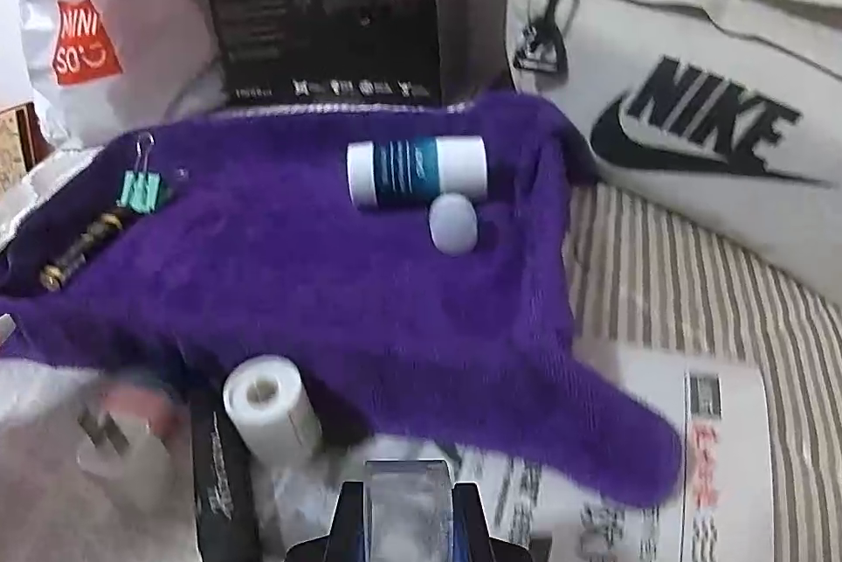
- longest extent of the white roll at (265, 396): 41 millimetres.
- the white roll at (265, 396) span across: 27 millimetres.
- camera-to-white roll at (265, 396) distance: 188 millimetres.
